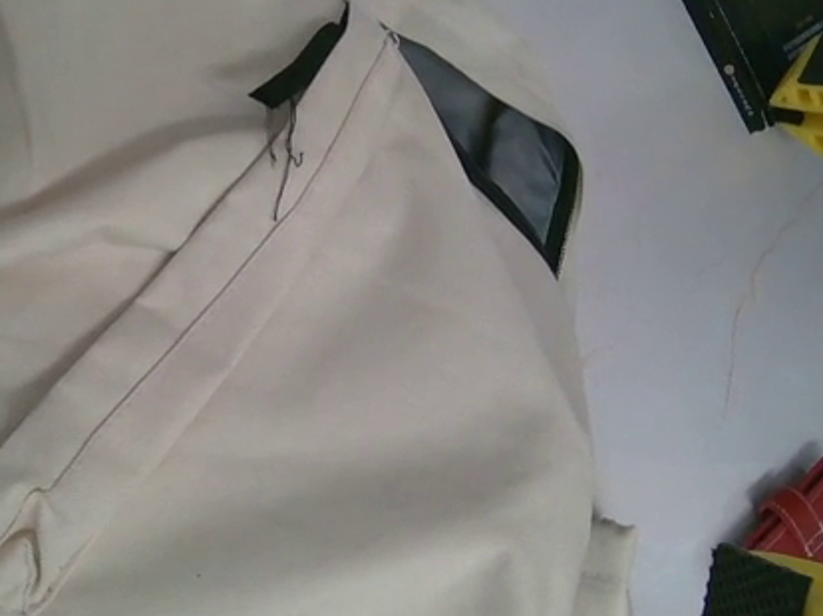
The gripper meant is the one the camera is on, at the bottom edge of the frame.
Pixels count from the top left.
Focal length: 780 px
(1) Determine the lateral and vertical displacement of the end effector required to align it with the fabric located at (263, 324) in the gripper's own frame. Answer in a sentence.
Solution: The gripper should go 0.7 inches to the left and 2.3 inches down.
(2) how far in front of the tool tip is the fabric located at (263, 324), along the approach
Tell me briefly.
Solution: The fabric located at (263, 324): 6.8 inches.
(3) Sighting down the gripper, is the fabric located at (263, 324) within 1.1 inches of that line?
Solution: no
